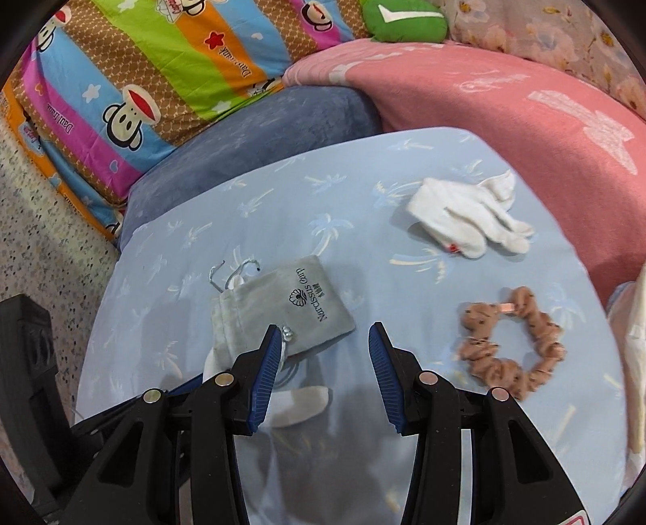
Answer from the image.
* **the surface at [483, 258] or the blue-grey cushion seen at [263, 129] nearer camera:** The surface at [483, 258].
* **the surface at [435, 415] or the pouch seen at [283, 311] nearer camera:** The surface at [435, 415].
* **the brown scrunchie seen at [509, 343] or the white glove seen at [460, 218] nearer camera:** The brown scrunchie.
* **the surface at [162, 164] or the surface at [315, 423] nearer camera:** The surface at [315, 423].
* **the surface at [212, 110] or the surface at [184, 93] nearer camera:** The surface at [184, 93].
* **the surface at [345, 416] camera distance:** 5.4 inches.
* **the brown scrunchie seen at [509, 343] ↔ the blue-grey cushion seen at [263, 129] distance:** 23.3 inches.
